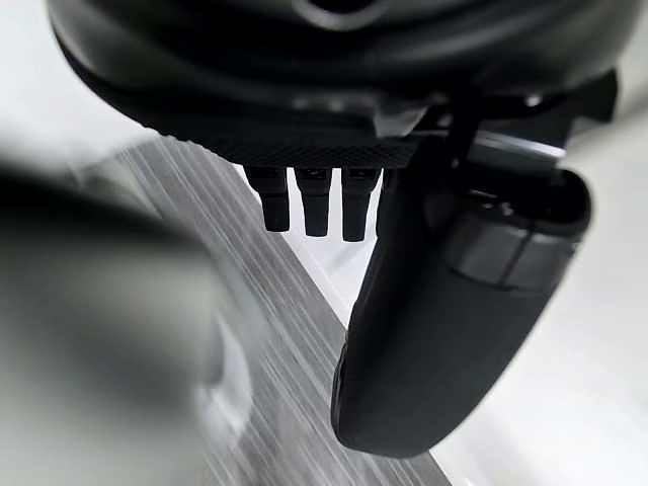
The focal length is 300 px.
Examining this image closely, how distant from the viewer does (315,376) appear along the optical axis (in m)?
0.54

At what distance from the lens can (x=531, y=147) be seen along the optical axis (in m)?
0.05

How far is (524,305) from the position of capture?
0.151 feet

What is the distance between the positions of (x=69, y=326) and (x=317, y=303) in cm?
41.8

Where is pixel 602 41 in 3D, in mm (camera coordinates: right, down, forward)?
(37, -31, 42)

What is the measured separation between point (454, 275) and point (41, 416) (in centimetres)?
21.2

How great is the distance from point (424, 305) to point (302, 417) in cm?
54.8

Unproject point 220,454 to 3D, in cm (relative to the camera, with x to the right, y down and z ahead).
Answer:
(-18.7, 31.0, 48.0)

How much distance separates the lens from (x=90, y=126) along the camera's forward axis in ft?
1.58

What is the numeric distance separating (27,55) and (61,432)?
16.96 inches

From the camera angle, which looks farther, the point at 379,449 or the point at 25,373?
the point at 25,373

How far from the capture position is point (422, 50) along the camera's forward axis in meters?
0.04

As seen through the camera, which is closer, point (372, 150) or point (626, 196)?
point (372, 150)

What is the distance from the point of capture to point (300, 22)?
3.8 centimetres

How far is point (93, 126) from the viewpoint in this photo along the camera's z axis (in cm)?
48.6

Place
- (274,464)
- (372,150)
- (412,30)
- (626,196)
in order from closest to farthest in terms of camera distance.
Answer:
(412,30) < (372,150) < (626,196) < (274,464)

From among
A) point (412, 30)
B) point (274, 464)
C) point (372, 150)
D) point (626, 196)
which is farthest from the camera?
point (274, 464)

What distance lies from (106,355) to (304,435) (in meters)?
0.41

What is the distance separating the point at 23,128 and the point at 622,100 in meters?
0.63

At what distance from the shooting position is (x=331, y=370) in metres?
0.55

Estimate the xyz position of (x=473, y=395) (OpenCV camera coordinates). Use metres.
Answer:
(0.027, 0.028, 0.061)

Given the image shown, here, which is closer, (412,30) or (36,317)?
(412,30)

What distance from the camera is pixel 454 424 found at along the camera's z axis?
0.228 ft
